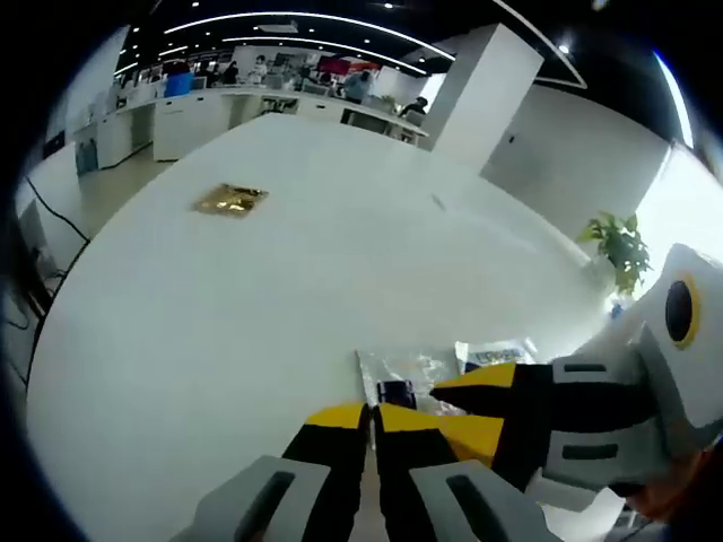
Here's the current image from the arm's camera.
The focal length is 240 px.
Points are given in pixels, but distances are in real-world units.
- direct distance point (402, 342)–point (312, 200): 19 cm
- far object point (203, 459) vs point (555, 255): Point (555, 255)
- depth of point (479, 352): 18 cm
- point (212, 281) ↔ point (393, 221) distance: 21 cm
- measured depth of point (402, 342): 16 cm
